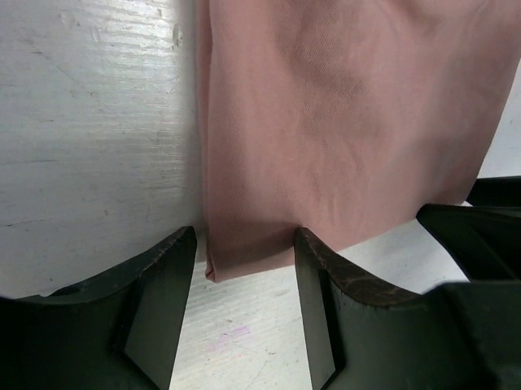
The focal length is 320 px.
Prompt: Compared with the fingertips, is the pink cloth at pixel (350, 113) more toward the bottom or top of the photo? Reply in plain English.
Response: The pink cloth at pixel (350, 113) is closer to the top edge than the fingertips.

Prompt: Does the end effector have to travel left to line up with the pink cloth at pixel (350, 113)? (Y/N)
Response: N

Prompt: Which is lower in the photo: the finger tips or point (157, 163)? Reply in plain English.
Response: The finger tips are lower in the photo.

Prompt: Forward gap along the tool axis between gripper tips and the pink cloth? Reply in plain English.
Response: About 5.2 centimetres.

